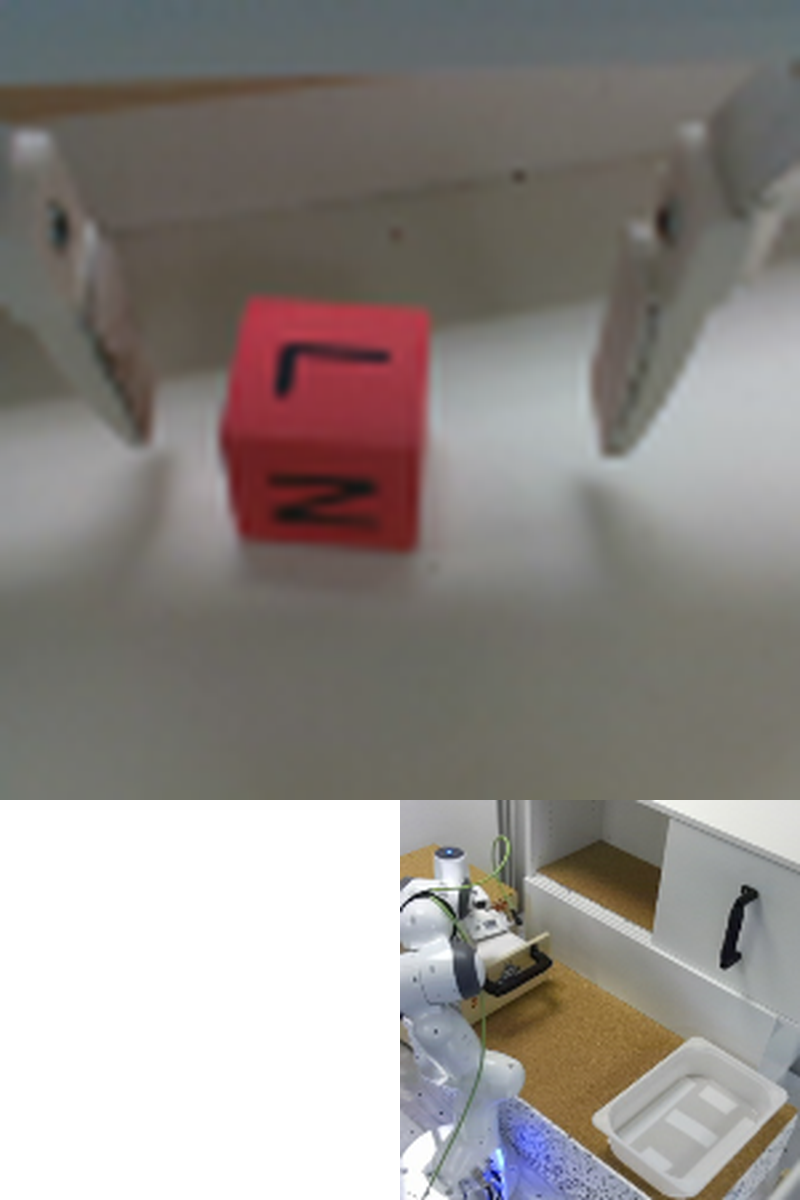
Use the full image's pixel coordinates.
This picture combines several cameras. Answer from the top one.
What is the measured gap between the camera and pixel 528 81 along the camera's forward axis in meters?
0.248

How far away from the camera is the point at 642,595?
0.615ft

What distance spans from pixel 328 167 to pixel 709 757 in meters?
0.159

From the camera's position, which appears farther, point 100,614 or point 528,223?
point 528,223

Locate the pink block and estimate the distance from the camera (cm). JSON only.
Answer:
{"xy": [328, 423], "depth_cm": 16.9}

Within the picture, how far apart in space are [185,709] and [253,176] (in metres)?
0.131

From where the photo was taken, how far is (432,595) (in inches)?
7.32

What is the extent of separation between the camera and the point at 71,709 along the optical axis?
0.556ft

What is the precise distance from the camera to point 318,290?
23.7cm

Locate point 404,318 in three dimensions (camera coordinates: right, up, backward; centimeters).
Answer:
(-0.1, 1.5, -18.3)

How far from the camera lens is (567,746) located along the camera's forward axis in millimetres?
168

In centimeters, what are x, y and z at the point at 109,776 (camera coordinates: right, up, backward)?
(-4.8, -6.0, -16.2)

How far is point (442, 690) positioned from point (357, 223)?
125mm

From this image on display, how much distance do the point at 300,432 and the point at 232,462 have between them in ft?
0.047

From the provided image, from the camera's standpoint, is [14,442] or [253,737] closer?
[253,737]

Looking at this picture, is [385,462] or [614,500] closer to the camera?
[385,462]

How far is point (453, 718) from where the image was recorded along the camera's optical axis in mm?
171

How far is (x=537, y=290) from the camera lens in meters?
0.240
